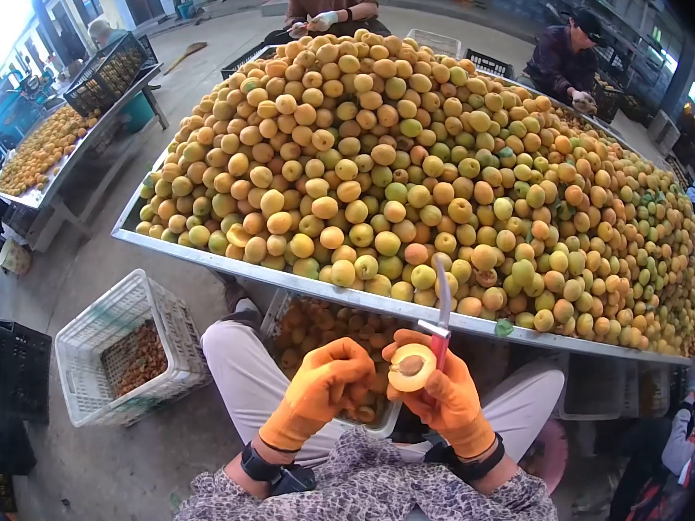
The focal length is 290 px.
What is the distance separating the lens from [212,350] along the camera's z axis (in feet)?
1.444

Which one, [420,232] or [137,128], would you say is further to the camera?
[137,128]

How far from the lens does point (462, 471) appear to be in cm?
25.6

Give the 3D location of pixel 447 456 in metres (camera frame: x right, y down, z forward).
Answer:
(0.142, 0.261, 0.300)

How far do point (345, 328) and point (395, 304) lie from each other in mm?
284

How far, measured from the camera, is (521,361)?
0.590m

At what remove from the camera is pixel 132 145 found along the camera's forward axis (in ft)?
3.801

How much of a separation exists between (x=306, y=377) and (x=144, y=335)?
89.5 centimetres

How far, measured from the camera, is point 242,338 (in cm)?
47.4

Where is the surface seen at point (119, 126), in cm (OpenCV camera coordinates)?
(-139.1, -85.7, 118.8)

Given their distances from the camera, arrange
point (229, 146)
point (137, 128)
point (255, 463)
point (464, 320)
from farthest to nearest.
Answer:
point (137, 128) > point (229, 146) > point (464, 320) > point (255, 463)

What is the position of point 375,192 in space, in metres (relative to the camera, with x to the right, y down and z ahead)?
(0.058, -0.138, 0.562)

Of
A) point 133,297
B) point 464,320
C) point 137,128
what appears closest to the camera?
point 464,320

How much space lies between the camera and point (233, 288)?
89.4 cm

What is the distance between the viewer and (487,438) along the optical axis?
26.0cm

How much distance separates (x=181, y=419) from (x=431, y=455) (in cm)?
82.0

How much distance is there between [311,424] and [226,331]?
0.270m

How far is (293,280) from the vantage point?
0.490m

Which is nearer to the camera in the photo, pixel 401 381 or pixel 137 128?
pixel 401 381

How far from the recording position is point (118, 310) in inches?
27.59

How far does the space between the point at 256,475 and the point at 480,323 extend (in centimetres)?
41.4

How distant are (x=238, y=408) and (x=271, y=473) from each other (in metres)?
0.175
